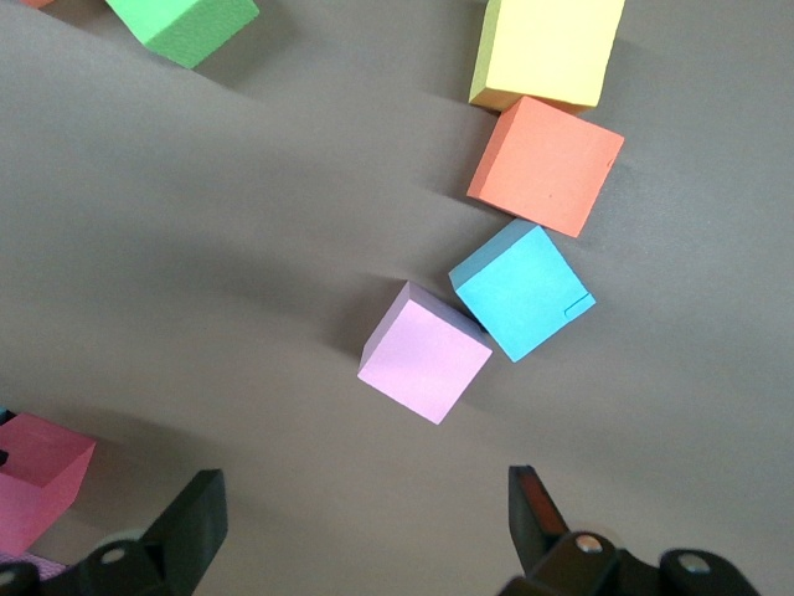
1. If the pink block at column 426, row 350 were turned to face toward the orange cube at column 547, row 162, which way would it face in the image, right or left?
right
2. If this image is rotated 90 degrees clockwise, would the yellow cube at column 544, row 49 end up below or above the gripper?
below
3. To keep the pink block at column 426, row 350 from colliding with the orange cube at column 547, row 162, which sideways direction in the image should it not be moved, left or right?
right
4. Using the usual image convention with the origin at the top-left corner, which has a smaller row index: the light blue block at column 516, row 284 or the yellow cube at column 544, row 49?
the yellow cube
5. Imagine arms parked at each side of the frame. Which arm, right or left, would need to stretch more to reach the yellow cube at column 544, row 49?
left
